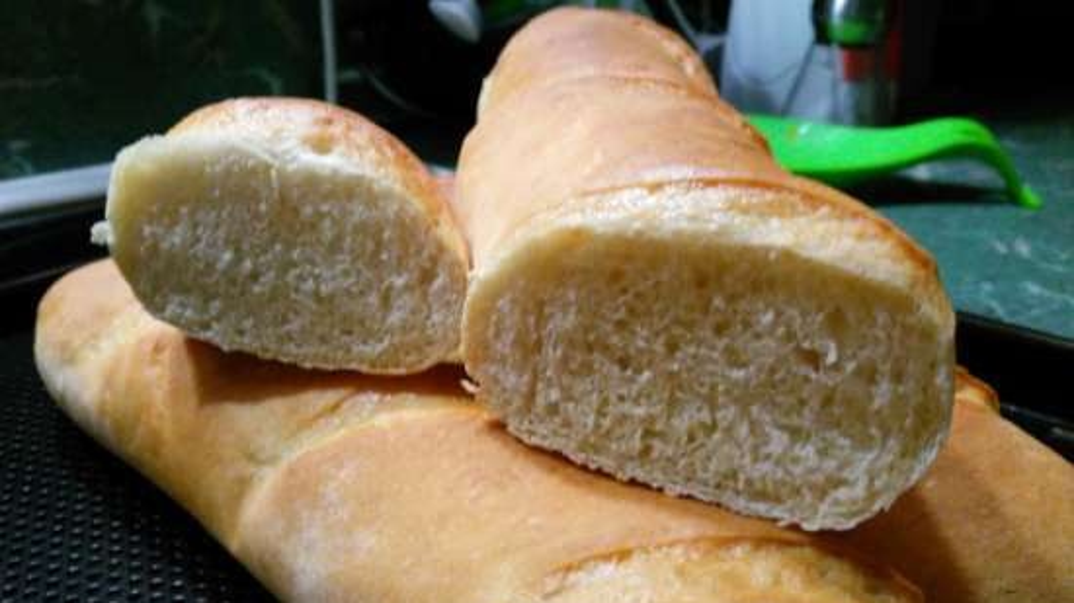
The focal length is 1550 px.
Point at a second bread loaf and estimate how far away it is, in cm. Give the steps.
Position in the image: (688, 289)
Edges: (485, 94), (903, 488)
Size in pixels = sqrt((903 - 485)^2 + (488 - 94)^2) = 574 px
True size: about 10.1 cm
Distance = focal length * true size / size in pixels = 1550 * 10.1 / 574 = 27.3 cm
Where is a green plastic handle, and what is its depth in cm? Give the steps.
Position in the image: (887, 151)
Edges: (750, 120), (1012, 162)
Size in pixels = sqrt((1012 - 750)^2 + (162 - 120)^2) = 265 px
True size: about 9.3 cm
Distance = focal length * true size / size in pixels = 1550 * 9.3 / 265 = 54.4 cm
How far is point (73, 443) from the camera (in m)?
0.36
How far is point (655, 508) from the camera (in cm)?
27.8
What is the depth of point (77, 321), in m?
0.36
